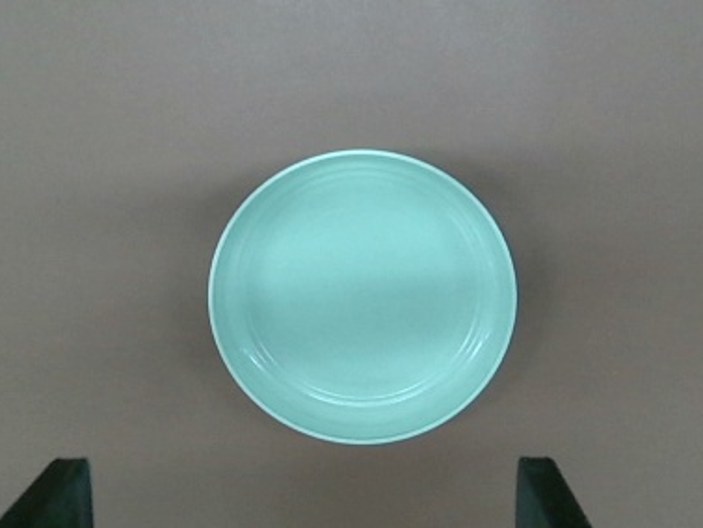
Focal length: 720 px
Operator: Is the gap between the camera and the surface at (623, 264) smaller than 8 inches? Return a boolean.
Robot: False
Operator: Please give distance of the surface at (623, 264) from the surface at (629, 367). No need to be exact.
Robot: Approx. 3 inches
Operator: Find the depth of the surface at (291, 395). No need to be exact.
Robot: Approx. 19 inches
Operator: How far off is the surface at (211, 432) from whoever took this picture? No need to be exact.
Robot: Approx. 20 inches
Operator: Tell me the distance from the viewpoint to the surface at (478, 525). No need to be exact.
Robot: Approx. 21 inches
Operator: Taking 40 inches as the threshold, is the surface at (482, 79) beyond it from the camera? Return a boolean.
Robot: False
